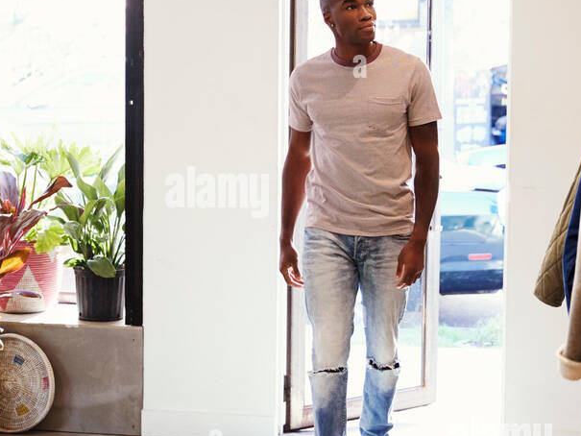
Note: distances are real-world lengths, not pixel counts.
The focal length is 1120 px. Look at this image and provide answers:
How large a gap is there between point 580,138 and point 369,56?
107cm

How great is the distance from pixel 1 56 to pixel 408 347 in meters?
2.19

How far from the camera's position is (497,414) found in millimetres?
4903

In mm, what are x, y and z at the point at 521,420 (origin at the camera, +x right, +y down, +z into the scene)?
(879, 771, 4328)

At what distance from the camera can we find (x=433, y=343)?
4.81 meters

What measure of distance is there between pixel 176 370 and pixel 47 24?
1617mm

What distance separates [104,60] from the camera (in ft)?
15.7

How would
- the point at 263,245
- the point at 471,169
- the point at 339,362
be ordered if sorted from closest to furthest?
the point at 339,362, the point at 263,245, the point at 471,169

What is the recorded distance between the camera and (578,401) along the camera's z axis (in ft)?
14.1

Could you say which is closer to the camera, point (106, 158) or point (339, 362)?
point (339, 362)

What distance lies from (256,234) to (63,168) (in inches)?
36.9

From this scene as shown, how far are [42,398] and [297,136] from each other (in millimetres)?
1581

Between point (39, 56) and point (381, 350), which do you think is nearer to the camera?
point (381, 350)

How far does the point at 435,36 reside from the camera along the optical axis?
184 inches

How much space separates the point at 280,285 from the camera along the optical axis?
4.45m

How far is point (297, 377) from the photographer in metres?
4.55

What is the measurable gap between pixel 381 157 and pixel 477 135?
3.01 metres

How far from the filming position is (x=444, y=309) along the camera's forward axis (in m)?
6.63

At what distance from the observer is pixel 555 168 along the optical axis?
4.25 m

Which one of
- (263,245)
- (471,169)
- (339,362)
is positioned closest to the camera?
(339,362)

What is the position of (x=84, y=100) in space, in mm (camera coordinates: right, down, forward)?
(-892, -509, 4809)

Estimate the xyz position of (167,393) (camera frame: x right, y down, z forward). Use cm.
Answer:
(-49, 70, 448)

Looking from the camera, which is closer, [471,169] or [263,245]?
[263,245]
